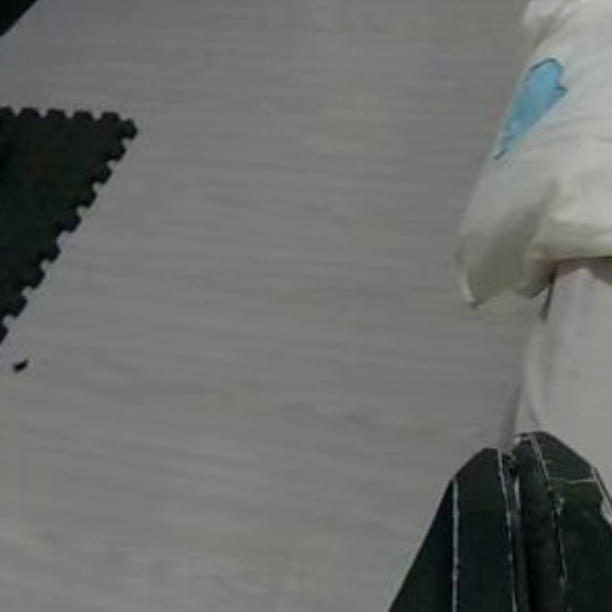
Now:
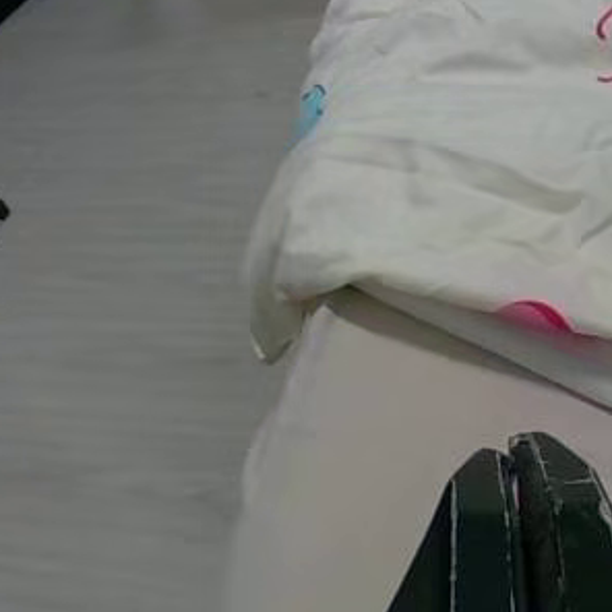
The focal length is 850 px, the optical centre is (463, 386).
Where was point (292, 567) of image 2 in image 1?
hidden
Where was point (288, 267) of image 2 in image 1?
[553, 232]
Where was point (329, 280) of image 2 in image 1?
[601, 248]
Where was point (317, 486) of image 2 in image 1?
[606, 424]
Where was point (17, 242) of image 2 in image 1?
[148, 162]
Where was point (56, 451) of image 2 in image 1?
[213, 366]
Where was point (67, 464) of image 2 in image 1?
[224, 378]
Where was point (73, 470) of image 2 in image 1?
[231, 384]
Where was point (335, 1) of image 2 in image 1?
out of view
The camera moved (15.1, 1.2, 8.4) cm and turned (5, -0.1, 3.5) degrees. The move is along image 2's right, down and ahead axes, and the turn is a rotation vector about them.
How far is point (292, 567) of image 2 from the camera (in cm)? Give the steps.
In image 1: hidden, so can't triangulate
Depth by eye: about 37.1 cm
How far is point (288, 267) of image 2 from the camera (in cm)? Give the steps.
In image 1: (553, 232)
Lens distortion: small
Without the rotation = (553, 232) rotated by (-5, 0.1, -3.5) degrees = (546, 302)
Disparity in x = 546 - 288 = 258 px
Pixels from centre = 546 - 463 = 83 px
Depth = (focal length * move right - pixels from centre * move ahead) / disparity = (850 * 15.1 - 83 * 8.4) / 258 = (12835 - 697.2) / 258 = 12137.8 / 258 = 47.0 cm
